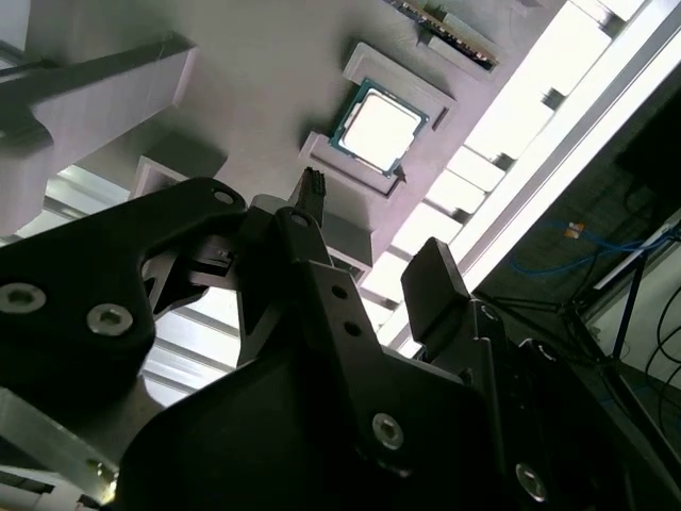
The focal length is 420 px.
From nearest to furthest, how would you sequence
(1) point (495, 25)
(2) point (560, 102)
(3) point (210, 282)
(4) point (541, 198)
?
(3) point (210, 282)
(1) point (495, 25)
(2) point (560, 102)
(4) point (541, 198)

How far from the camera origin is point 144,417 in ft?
0.214

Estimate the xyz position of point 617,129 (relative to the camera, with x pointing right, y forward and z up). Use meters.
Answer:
(0.153, 0.229, 0.067)

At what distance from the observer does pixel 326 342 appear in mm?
79

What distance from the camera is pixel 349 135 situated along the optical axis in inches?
8.41

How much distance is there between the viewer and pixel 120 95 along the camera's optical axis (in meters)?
0.151

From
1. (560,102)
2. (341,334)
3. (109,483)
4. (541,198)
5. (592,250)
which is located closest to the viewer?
(109,483)

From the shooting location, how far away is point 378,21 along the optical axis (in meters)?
0.198

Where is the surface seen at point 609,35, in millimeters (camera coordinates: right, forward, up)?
(133, 205, 107)

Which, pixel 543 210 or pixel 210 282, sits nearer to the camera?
pixel 210 282

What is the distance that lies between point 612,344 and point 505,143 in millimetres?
1297

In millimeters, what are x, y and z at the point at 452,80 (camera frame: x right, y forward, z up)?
(57, 211, 86)

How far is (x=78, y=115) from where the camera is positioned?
127 mm

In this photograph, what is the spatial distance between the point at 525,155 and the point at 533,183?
19 mm

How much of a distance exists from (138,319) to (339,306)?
0.038 metres

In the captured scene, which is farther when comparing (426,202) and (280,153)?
(426,202)

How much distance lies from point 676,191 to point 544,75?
3.960 ft

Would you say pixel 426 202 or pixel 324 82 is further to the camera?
pixel 426 202

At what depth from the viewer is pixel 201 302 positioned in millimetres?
300

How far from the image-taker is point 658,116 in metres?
1.030

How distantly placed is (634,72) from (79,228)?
25.8 centimetres

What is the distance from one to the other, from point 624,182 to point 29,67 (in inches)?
51.72

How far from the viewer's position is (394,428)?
67 millimetres
